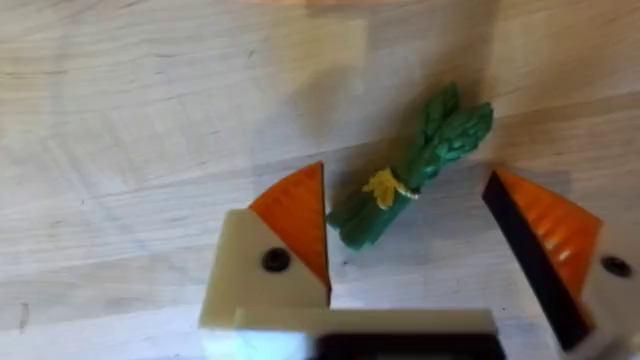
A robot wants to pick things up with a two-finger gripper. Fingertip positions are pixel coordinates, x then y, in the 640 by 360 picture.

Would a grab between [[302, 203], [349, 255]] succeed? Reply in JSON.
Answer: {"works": false, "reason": "slips"}

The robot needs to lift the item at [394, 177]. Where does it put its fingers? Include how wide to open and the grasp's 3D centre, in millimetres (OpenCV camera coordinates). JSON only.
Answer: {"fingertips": [[368, 140], [432, 191]], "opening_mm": 44, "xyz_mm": [42, -8, 182]}

